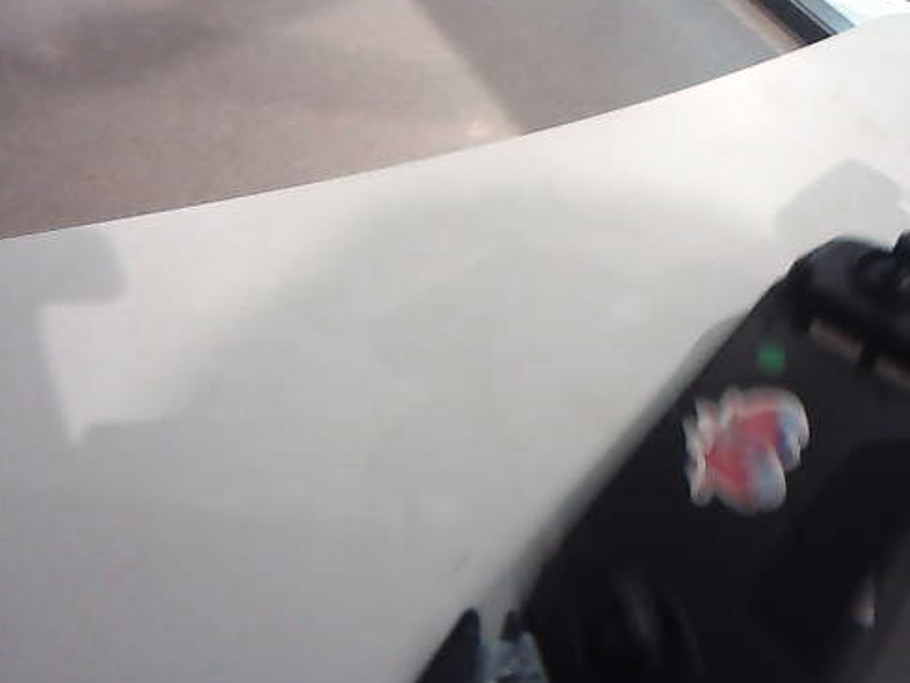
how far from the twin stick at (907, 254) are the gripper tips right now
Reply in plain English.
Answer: From the fingertips, the distance to the twin stick at (907, 254) comes to 0.273 metres.
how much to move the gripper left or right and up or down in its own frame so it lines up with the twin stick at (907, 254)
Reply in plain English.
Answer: In the gripper's own frame, pointing the fingers straight at the twin stick at (907, 254) calls for a shift of 0.136 metres right and 0.060 metres down.
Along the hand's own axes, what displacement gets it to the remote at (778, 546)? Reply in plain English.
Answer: The fingertips will meet the remote at (778, 546) after a gripper-frame move of 0.072 metres right, 0.109 metres down and 0.125 metres forward.
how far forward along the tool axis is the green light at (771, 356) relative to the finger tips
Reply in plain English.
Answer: The axial distance from the jaws to the green light at (771, 356) is 0.190 metres.
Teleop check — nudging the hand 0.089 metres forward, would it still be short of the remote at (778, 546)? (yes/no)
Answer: yes
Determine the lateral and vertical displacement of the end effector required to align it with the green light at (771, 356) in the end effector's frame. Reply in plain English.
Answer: The sideways and vertical offset from the gripper's axis to the green light at (771, 356) is 0.079 metres right and 0.082 metres down.
